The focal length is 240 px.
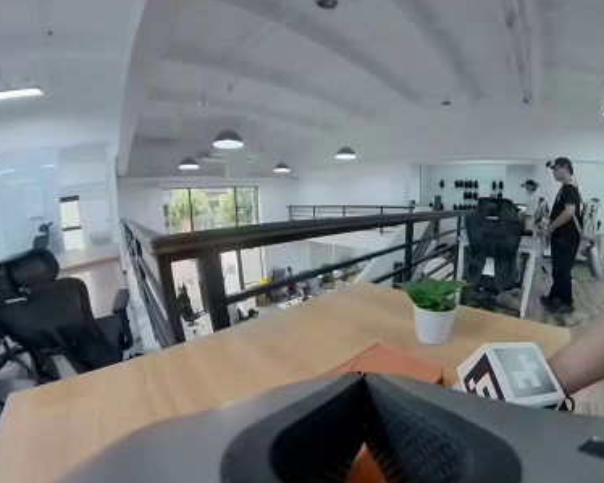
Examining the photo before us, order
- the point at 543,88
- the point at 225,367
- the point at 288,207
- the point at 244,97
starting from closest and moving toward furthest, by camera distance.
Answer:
the point at 225,367 < the point at 543,88 < the point at 244,97 < the point at 288,207

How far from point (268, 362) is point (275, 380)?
68 millimetres

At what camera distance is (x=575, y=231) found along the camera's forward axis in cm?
165.4

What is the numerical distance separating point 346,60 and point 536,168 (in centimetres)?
447.2

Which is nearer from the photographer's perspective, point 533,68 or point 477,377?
point 477,377

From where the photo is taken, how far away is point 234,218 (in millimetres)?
6963

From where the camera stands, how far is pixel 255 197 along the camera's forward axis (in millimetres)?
7326

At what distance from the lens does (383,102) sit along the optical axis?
5182mm

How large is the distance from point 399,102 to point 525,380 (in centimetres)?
640.1

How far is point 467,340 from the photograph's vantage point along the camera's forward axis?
49.4cm

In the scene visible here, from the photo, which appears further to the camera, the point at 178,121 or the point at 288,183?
the point at 288,183

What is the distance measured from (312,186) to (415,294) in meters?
6.93

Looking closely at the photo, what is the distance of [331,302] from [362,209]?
18.316 feet

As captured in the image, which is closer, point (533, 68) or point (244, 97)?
point (533, 68)

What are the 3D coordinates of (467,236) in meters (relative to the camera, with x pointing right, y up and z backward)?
(1.529, 0.062, -1.932)

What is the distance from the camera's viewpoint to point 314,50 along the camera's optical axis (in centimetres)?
353.8

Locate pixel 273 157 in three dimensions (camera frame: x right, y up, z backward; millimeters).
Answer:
(-902, 2534, -7383)

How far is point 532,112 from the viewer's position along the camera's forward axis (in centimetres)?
331.6

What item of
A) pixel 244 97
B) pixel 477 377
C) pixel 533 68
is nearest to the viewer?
pixel 477 377

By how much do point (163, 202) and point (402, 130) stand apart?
6219 mm

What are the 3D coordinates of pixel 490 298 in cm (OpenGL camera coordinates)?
(187.8, -57.4, -194.9)

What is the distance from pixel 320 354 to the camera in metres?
0.54

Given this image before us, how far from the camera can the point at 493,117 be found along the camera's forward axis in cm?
391.9
